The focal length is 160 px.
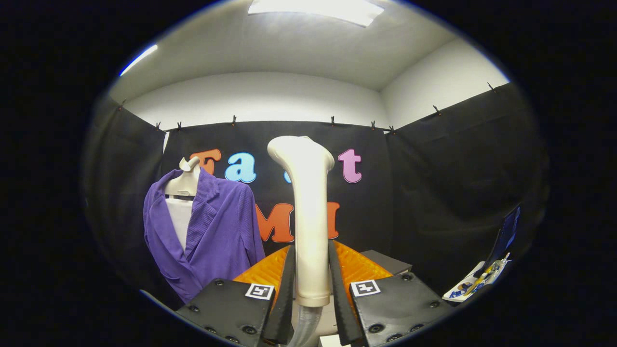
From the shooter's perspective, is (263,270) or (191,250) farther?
(191,250)

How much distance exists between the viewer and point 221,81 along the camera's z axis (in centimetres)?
147.8

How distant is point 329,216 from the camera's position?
1.092 meters

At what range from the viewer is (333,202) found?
3.670 feet

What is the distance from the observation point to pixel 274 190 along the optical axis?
104.7 cm

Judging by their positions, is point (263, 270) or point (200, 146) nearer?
point (263, 270)

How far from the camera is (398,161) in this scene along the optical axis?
1256 mm

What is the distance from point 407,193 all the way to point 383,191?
21.5 cm

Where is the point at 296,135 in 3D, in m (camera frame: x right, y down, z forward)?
(-0.129, -0.399, 1.183)

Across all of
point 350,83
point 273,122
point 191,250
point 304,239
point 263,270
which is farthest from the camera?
point 350,83

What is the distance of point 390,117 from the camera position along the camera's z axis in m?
1.964

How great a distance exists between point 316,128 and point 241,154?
0.648m

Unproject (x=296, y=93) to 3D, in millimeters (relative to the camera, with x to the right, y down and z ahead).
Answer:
(-203, -1254, 1708)

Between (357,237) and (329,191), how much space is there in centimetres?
47.2

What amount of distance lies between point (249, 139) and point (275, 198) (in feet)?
1.817

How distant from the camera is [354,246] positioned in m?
1.080

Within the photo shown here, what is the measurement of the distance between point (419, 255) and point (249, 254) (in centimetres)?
126.3

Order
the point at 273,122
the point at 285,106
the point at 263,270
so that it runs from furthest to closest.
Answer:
the point at 285,106 → the point at 273,122 → the point at 263,270

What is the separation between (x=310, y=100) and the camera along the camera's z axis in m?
1.727

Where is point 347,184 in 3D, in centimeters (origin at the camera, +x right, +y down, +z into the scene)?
(26.4, 4.4, 116.8)

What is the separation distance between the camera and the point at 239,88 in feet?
5.007

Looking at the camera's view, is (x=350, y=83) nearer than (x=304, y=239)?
No

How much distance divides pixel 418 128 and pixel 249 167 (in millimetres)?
1391
